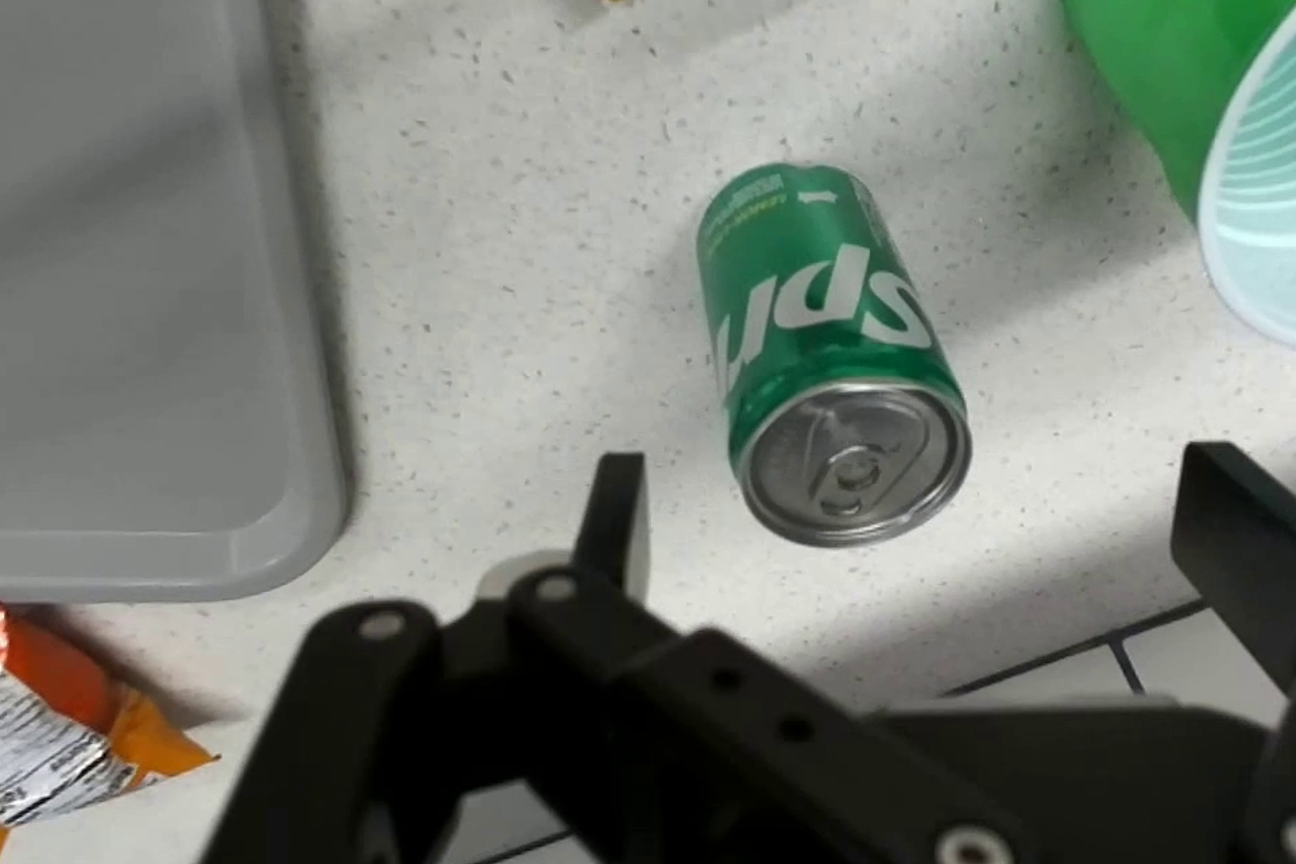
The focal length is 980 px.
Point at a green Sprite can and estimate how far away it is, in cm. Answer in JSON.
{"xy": [842, 398], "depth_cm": 21.2}
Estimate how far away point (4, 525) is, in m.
0.343
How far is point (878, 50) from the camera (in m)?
0.273
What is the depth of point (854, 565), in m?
0.405
